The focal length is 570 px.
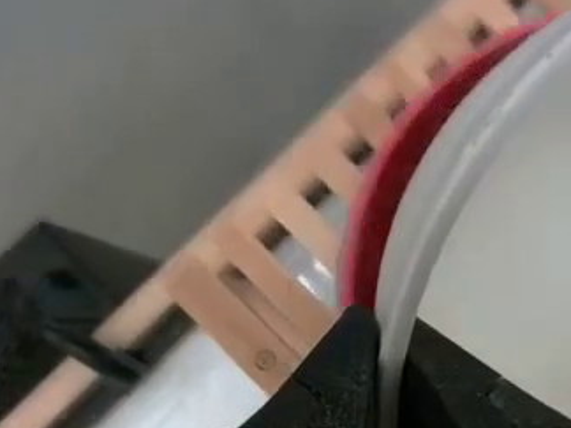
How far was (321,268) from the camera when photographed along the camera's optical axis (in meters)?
0.254

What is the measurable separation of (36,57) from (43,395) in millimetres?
1019

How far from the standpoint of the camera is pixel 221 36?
4.015ft

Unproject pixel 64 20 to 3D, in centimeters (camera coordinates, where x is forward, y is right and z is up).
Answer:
(125.2, -46.5, 40.8)

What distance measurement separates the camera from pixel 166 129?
1.186m

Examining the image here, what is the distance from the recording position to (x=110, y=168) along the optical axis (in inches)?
46.21

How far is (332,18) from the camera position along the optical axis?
1217 mm

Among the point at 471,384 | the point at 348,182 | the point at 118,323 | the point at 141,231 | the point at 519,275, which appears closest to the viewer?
the point at 471,384

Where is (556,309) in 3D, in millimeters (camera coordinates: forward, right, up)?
(125, 61, -22)

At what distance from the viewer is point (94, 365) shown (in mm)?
371

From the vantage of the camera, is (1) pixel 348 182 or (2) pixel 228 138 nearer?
(1) pixel 348 182

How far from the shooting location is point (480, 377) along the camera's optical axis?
0.073 m

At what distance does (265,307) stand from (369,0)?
1.102 meters

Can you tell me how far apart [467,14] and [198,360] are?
0.293m

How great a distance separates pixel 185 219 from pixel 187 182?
0.075m

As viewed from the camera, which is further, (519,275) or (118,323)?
(118,323)

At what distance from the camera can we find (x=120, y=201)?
1.157 m
